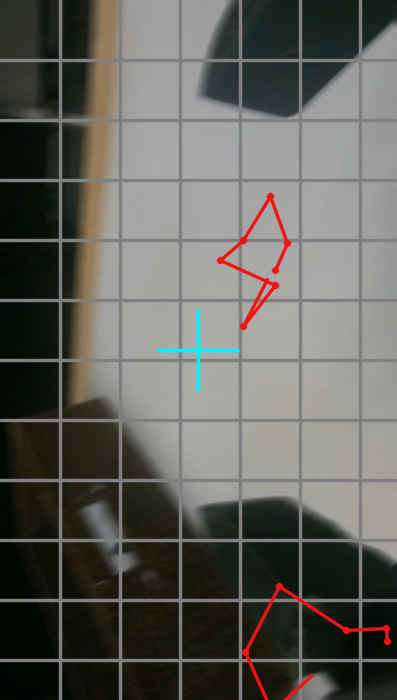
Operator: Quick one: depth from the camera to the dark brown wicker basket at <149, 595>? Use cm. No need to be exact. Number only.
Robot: 35
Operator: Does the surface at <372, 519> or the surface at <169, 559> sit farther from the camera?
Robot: surface at <169, 559>
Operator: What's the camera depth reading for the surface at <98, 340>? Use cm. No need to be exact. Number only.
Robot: 52
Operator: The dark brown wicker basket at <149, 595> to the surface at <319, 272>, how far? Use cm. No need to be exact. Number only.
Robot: 31
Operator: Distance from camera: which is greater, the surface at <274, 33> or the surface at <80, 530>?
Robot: surface at <80, 530>
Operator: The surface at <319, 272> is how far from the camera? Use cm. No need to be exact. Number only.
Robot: 24
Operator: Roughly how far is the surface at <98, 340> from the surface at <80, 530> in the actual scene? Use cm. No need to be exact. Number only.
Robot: 23
